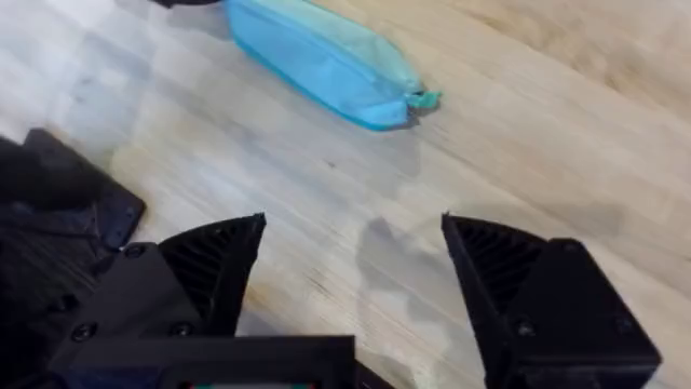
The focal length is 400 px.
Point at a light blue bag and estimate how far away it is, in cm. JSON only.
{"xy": [339, 63], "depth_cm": 36.8}
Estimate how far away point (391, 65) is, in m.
0.369
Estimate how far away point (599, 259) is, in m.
0.390
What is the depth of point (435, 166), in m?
0.424
